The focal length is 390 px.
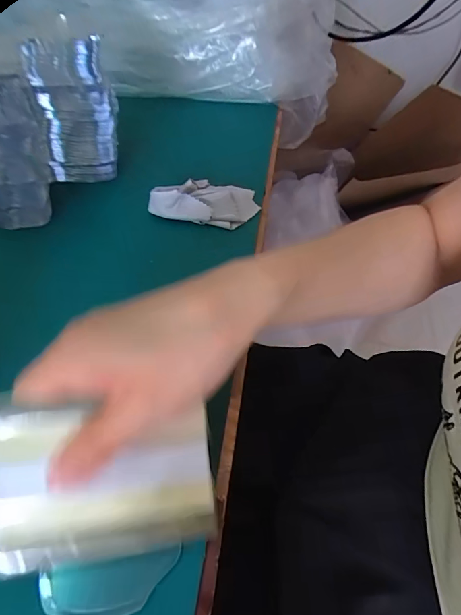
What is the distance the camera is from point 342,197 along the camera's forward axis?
3.472ft

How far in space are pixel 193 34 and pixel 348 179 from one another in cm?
63.6

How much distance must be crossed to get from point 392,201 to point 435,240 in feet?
3.313

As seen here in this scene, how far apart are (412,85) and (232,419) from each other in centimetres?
120.4

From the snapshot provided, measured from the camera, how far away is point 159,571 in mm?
191

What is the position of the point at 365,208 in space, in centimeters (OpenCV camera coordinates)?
(43.1, -31.5, 123.9)

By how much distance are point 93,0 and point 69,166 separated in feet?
0.755

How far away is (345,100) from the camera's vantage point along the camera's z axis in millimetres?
1001

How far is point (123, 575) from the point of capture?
187 mm

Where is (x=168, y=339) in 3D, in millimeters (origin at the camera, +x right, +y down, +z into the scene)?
(-27, 14, 167)

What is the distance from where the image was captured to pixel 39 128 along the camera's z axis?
33.5cm

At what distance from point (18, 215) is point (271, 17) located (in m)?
0.348

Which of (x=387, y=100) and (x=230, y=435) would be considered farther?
(x=387, y=100)

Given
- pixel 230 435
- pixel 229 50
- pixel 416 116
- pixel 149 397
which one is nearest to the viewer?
pixel 149 397

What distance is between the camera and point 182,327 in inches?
6.74

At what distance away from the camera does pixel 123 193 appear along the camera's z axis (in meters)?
0.402

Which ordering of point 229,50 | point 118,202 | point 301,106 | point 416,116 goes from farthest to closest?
point 416,116 > point 301,106 > point 229,50 > point 118,202

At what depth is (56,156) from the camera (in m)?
0.360

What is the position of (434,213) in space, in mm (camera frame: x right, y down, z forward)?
(142, -65, 271)

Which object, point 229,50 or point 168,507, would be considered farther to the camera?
point 229,50

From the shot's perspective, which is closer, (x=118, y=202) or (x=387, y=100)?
(x=118, y=202)

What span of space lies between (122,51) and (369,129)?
916 millimetres

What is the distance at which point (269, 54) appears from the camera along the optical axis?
18.12 inches
